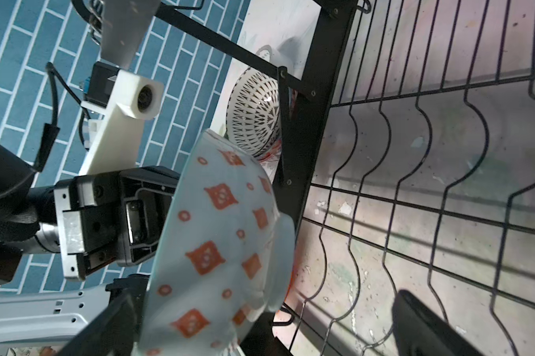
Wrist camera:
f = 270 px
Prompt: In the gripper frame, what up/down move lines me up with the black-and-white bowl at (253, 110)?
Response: Go 4.0 cm down.

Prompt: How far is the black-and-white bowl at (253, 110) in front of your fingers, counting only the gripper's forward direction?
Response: I'd say 32.5 cm.

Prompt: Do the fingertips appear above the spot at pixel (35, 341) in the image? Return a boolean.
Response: True.

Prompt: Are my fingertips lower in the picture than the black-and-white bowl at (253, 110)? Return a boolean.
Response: True.

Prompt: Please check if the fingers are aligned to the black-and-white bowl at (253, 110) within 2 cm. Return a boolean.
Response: false

